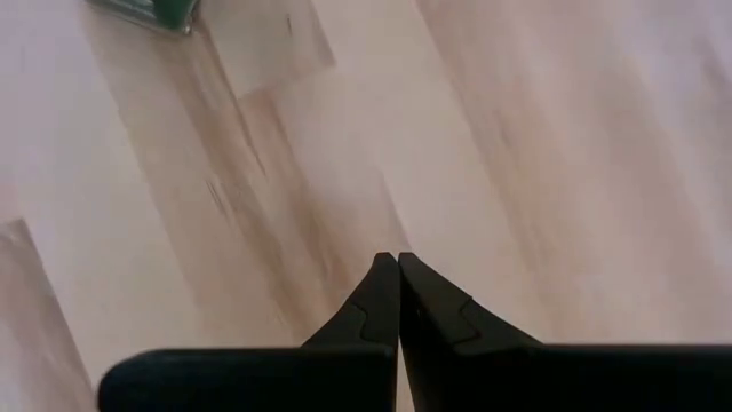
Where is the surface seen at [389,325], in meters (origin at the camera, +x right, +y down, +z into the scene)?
(0.004, 0.021, 0.065)

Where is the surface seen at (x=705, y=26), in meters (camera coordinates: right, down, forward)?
(0.164, -0.086, 0.178)

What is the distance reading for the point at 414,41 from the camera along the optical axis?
16.2 centimetres

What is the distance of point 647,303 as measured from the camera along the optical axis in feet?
0.549

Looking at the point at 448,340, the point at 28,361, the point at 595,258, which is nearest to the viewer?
the point at 448,340

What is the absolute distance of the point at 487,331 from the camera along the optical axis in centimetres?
6.2

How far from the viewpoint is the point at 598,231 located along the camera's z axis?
167 millimetres

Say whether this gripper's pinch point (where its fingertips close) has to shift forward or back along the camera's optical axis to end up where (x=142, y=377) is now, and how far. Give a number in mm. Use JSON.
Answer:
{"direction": "back", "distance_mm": 74}

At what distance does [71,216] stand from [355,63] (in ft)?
0.421

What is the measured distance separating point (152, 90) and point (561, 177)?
0.177 metres

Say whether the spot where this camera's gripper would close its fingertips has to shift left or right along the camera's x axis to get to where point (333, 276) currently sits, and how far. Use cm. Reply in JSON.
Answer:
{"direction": "left", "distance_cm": 2.3}

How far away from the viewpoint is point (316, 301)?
0.152 metres

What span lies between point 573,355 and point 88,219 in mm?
168

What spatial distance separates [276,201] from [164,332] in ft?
0.219

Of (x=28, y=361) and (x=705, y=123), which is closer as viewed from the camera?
(x=28, y=361)

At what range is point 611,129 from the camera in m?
0.170

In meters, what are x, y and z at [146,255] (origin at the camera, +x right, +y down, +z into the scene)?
(-0.085, 0.019, 0.146)

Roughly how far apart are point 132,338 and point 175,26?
125 mm

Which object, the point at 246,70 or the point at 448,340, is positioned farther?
the point at 246,70

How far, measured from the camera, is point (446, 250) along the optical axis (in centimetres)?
15.9

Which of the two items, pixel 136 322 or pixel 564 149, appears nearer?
pixel 136 322

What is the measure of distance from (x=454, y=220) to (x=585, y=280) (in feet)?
0.215

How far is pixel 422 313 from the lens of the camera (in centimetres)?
7.5

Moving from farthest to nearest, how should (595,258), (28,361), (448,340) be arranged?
(595,258), (28,361), (448,340)

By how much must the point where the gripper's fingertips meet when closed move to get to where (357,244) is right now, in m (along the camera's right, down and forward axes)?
(-0.013, -0.003, 0.045)

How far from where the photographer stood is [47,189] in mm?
143

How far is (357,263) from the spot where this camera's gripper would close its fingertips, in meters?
0.047
